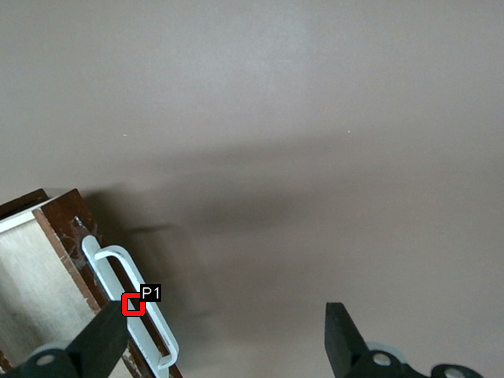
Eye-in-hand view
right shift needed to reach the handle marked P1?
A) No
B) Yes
A) No
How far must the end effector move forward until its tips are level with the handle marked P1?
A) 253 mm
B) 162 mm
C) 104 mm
A) 253 mm
